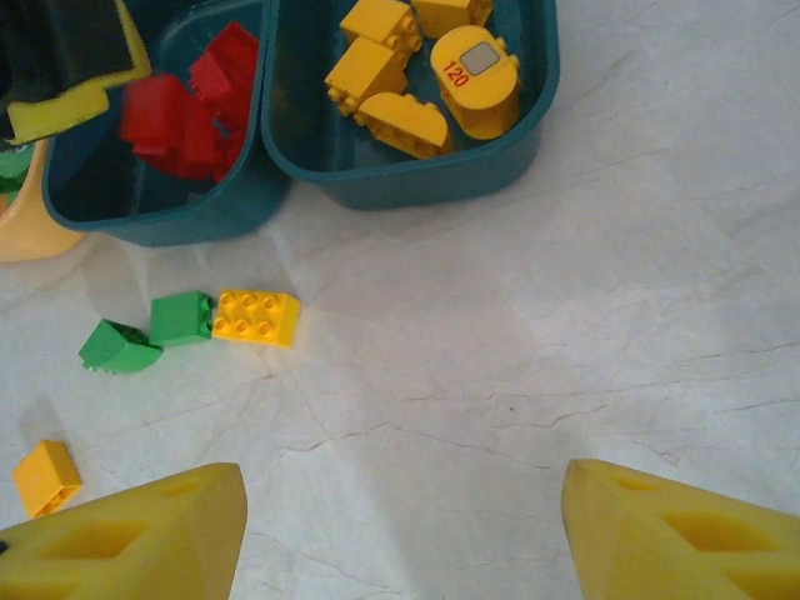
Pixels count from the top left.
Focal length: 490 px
Would the orange brick at 46,475 have to move left to line up with the gripper?
No
Which direction, right or left, would a robot push the orange brick at 46,475 to get it to the yellow brick at 256,316?
Right
In image coordinates, must the orange brick at 46,475 move up or down to reach the yellow brick at 256,316?
Up
